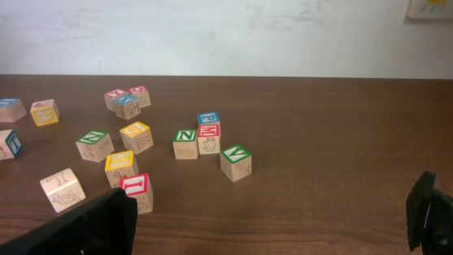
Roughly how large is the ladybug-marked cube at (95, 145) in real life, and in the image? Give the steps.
Physical span ≈ 4.1 cm
Endpoints: (90, 132), (101, 160)
Apparent span = sqrt((101 - 90)^2 + (160 - 132)^2) = 30 px
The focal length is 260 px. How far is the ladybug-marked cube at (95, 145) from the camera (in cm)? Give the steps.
Distance = focal length * physical span / apparent span = 260 * 4.1 / 30 = 35.5 cm
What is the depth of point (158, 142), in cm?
39.9
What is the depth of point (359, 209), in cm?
29.9
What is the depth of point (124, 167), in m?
0.309
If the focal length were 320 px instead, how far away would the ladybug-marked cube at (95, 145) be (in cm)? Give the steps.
Distance = focal length * physical span / apparent span = 320 * 4.1 / 30 = 43.7 cm
